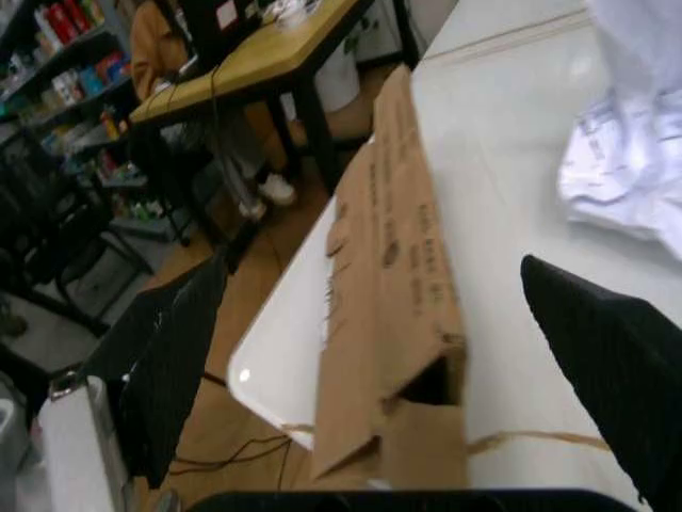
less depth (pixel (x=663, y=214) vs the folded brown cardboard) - the folded brown cardboard
